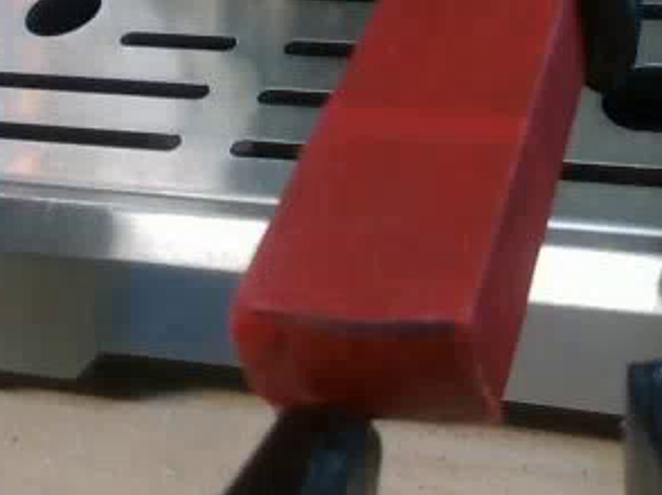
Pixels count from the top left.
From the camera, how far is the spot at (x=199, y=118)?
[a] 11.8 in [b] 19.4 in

[a] 11.8 in

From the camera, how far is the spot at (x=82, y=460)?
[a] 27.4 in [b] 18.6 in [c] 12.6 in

[c] 12.6 in

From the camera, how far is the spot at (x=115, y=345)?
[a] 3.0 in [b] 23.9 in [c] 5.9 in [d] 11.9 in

[d] 11.9 in

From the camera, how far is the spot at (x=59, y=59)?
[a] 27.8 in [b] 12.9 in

[b] 12.9 in

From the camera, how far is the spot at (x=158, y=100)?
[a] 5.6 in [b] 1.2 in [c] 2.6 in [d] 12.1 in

[d] 12.1 in

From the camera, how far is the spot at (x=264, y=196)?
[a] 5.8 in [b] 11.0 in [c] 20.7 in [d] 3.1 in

[b] 11.0 in

